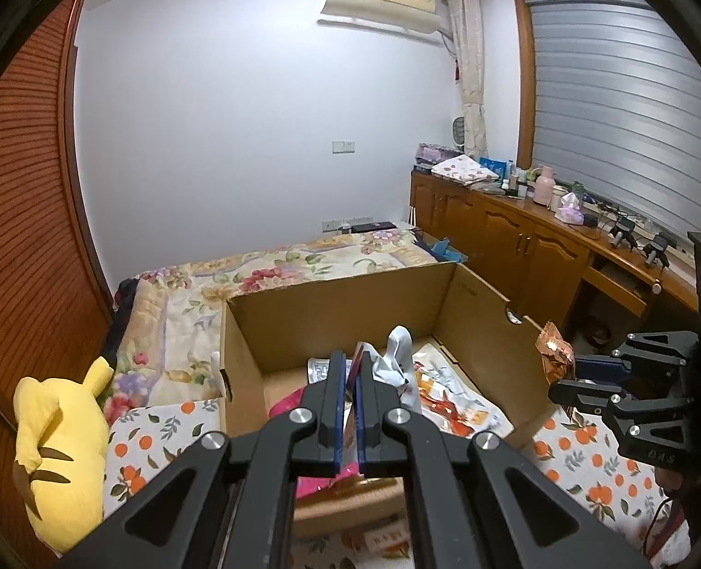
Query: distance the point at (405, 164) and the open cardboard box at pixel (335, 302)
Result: Approximately 2.09 m.
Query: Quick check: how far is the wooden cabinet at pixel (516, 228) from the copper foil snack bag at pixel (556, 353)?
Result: Approximately 1.48 m.
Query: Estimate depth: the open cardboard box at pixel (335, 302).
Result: Approximately 0.34 m.
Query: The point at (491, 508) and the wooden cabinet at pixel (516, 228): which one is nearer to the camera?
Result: The point at (491, 508).
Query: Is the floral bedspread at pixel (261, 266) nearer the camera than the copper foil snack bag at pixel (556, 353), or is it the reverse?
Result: The copper foil snack bag.
